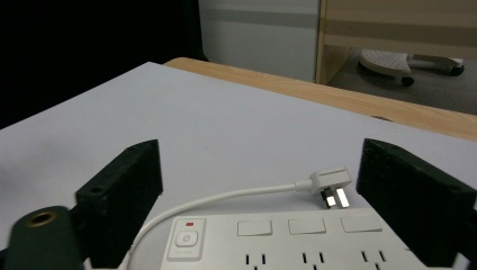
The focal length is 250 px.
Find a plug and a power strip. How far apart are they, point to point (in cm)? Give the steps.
Plug: at (326, 181), depth ≈ 23.1 cm
Power strip: at (343, 239), depth ≈ 19.3 cm
Offset in the image plane ≈ 3.8 cm
Depth offset = 23.1 - 19.3 = 3.8 cm
Straight-line distance = √(offset in the image plane² + depth offset²) = √(3.8² + 3.8²) = 5.4 cm
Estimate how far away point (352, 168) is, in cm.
28.0
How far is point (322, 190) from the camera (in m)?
0.241
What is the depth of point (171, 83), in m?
0.520
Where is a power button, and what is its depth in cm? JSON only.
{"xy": [186, 240], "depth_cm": 20.7}
